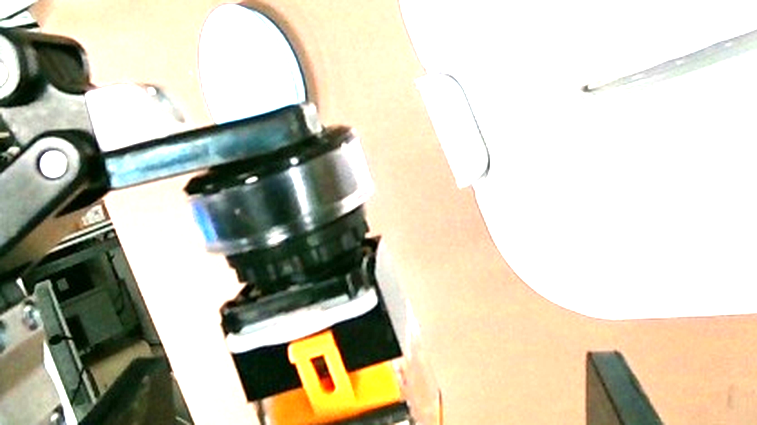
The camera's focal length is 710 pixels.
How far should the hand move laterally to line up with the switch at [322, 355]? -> Just about 0.7 centimetres to the left.
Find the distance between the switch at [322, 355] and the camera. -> I'd estimate 11.7 centimetres.
